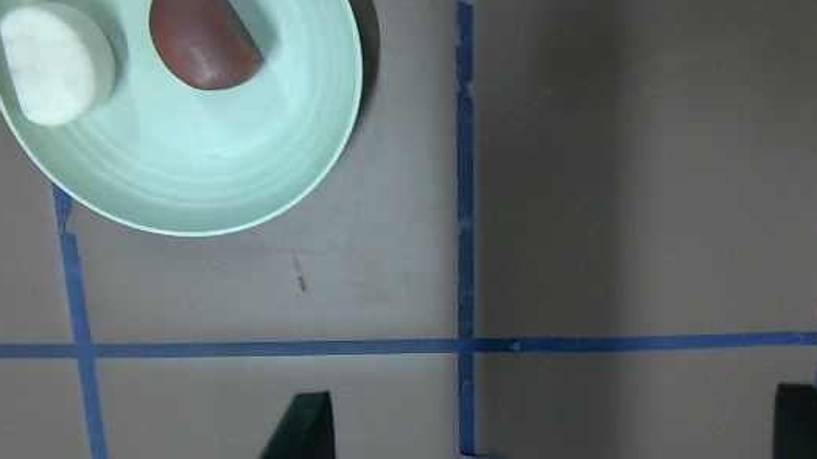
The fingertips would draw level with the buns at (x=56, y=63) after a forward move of 224 millimetres.
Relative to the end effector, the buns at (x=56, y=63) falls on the left.
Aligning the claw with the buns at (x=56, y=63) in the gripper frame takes 242 millimetres left and 78 millimetres up.
